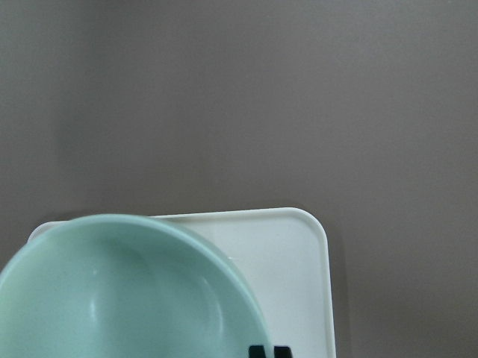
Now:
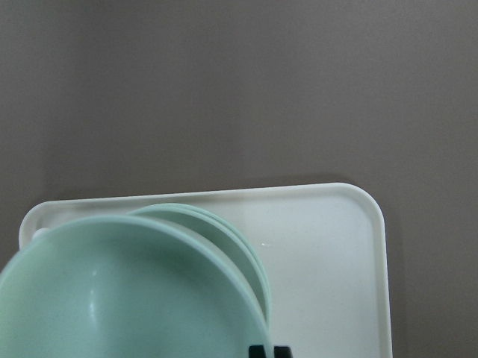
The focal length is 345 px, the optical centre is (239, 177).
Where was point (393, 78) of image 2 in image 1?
[335, 121]
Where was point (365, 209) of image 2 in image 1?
[312, 229]
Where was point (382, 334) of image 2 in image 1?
[327, 332]
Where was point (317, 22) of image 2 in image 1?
[273, 74]
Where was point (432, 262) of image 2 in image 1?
[367, 273]
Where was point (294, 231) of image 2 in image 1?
[255, 247]
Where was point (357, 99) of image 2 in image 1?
[306, 138]
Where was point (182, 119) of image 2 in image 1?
[162, 153]
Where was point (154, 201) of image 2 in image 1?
hidden
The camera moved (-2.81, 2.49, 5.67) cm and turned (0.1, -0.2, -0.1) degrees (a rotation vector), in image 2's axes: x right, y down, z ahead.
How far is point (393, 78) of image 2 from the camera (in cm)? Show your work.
In image 1: (335, 121)
Lens distortion: small
Without the rotation = (335, 121) rotated by (-0.1, 0.2, 0.1) degrees = (336, 122)
Parallax in x = 336 - 393 = -57 px
Pixels from centre = 336 - 239 = 97 px
Depth = (focal length * move right - pixels from centre * move ahead) / parallax = (345 * (-2.81) - 97 * 5.67) / (-57) = (-969.45 - 549.99) / (-57) = -1519.44 / (-57) = 26.7 cm
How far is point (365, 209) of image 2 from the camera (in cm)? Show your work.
In image 1: (312, 229)
Lens distortion: small
Without the rotation = (312, 229) rotated by (-0.1, 0.2, 0.1) degrees = (313, 230)
Parallax in x = 313 - 365 = -52 px
Pixels from centre = 313 - 239 = 74 px
Depth = (focal length * move right - pixels from centre * move ahead) / parallax = (345 * (-2.81) - 74 * 5.67) / (-52) = (-969.45 - 419.58) / (-52) = -1389.03 / (-52) = 26.7 cm
